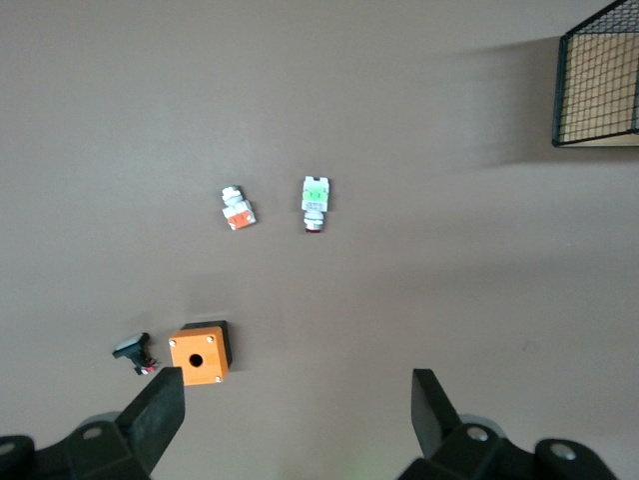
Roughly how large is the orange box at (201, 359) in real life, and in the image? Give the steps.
Real span ≈ 9.2 cm
Edge pixels: (197, 323), (204, 383)
Apparent span = sqrt((204 - 197)^2 + (383 - 323)^2) = 60 px
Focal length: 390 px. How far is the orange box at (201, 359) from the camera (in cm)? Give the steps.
Distance = focal length * real span / apparent span = 390 * 9.2 / 60 = 59.8 cm
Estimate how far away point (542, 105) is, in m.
0.57
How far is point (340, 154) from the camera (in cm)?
59.0
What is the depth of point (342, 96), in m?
0.58
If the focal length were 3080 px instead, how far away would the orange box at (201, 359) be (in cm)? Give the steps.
Distance = focal length * real span / apparent span = 3080 * 9.2 / 60 = 472.3 cm
